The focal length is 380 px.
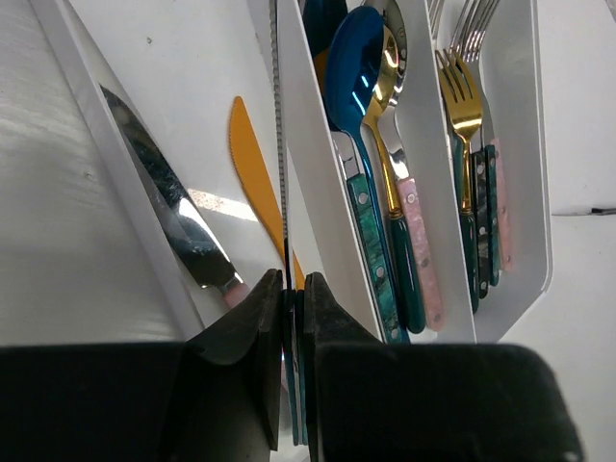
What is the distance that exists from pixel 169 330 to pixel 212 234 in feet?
0.144

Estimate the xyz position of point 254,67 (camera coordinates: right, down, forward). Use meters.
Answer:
(-0.024, -0.073, 0.163)

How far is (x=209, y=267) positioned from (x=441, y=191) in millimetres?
141

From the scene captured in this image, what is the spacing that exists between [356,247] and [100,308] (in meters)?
0.112

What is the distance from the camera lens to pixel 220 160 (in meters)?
0.160

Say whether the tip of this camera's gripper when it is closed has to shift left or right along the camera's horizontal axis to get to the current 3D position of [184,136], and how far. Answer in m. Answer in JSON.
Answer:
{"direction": "left", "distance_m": 0.044}

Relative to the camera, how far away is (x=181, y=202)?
5.93 inches

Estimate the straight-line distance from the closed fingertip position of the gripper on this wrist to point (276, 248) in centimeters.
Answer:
3.6

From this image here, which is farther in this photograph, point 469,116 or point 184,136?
point 469,116

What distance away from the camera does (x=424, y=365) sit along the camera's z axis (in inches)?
1.26

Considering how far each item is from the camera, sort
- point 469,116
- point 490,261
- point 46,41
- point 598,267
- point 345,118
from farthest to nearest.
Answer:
point 598,267 → point 490,261 → point 469,116 → point 345,118 → point 46,41

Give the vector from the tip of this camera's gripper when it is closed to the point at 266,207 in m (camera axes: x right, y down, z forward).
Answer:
(-0.015, -0.030, 0.026)

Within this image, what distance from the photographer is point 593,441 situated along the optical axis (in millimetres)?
582

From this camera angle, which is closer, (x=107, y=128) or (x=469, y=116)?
(x=107, y=128)

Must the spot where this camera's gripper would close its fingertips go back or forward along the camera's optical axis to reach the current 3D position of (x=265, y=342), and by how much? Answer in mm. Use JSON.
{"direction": "back", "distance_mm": 60}

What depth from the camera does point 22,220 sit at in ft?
0.404

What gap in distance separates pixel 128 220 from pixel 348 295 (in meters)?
0.115

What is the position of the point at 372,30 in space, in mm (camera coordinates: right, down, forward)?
(26, -87, 158)

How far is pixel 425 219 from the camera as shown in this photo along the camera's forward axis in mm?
239

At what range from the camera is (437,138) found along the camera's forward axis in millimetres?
210

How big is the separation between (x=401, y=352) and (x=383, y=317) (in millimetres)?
200

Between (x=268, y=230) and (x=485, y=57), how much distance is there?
0.678 ft

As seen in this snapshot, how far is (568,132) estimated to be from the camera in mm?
390

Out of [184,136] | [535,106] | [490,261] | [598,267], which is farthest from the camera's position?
[598,267]

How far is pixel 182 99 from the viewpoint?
0.147m

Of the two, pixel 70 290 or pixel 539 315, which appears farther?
pixel 539 315

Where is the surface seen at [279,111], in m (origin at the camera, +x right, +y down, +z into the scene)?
(-0.014, -0.056, 0.167)
